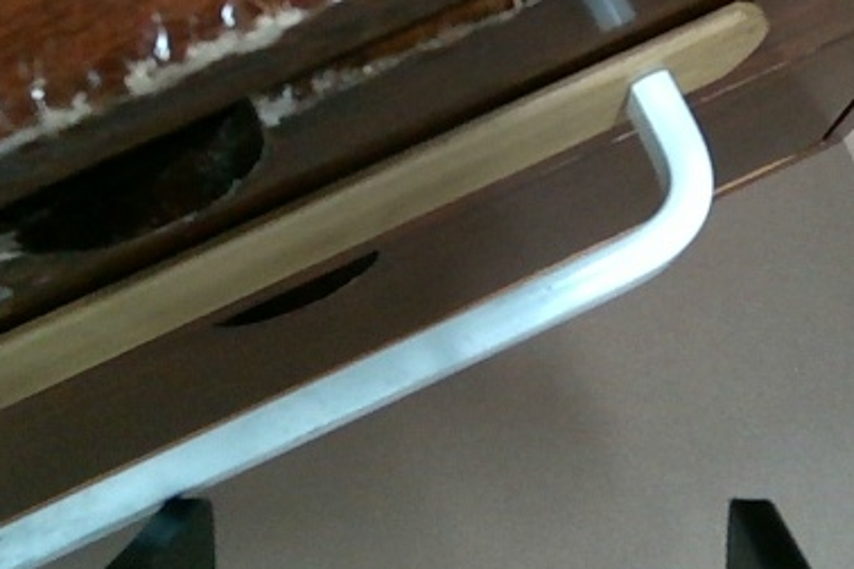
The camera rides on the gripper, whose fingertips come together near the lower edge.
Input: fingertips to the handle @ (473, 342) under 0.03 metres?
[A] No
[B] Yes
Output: [A] No
